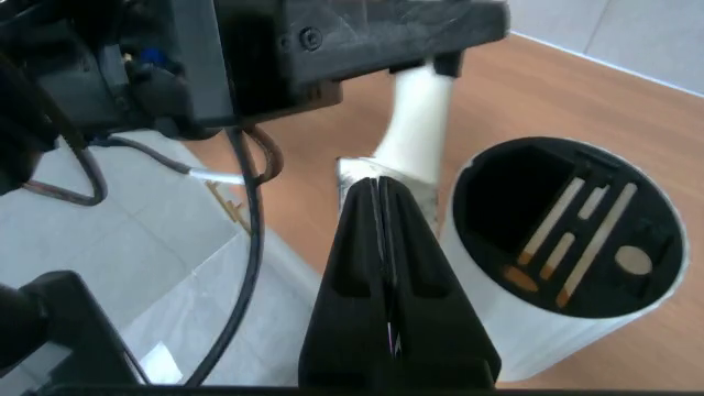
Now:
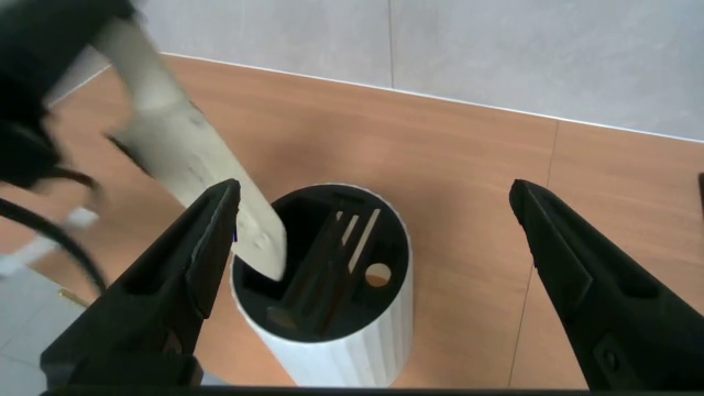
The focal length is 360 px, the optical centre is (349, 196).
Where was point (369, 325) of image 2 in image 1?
[630, 314]
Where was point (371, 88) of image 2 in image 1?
[556, 49]
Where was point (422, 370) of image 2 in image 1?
[580, 373]
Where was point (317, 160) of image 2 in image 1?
[479, 115]
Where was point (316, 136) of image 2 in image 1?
[479, 90]
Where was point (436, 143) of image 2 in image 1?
[628, 128]
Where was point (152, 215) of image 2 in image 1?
[300, 132]
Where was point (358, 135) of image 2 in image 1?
[529, 99]
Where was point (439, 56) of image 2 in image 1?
[675, 22]
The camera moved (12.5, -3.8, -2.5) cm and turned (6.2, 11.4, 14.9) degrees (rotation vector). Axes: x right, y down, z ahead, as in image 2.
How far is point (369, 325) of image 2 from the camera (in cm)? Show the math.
In image 1: (630, 314)
Lens distortion: small
Without the rotation = (630, 314) rotated by (-6.2, -11.4, -14.9) degrees = (558, 279)
Parallax in x = 558 - 369 = 189 px
Pixels from centre = 558 - 349 = 209 px
Depth = (focal length * move right - pixels from centre * move ahead) / parallax = (360 * 12.5 - 209 * (-2.5)) / 189 = (4500 - (-522.5)) / 189 = 5022.5 / 189 = 26.6 cm
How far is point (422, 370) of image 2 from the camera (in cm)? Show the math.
In image 1: (580, 373)
Lens distortion: small
Without the rotation = (580, 373) rotated by (-6.2, -11.4, -14.9) degrees = (537, 347)
Parallax in x = 537 - 422 = 115 px
Pixels from centre = 537 - 349 = 188 px
Depth = (focal length * move right - pixels from centre * move ahead) / parallax = (360 * 12.5 - 188 * (-2.5)) / 115 = (4500 - (-470)) / 115 = 4970 / 115 = 43.2 cm
